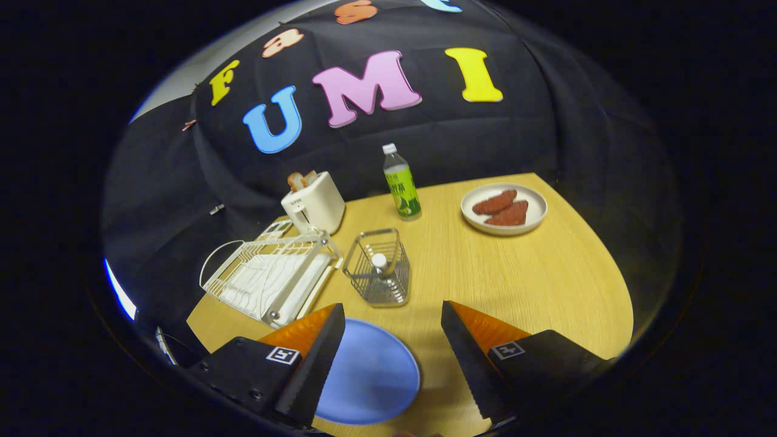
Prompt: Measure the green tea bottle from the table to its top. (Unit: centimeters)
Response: 19.5 cm

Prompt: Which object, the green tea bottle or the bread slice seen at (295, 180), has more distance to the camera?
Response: the bread slice

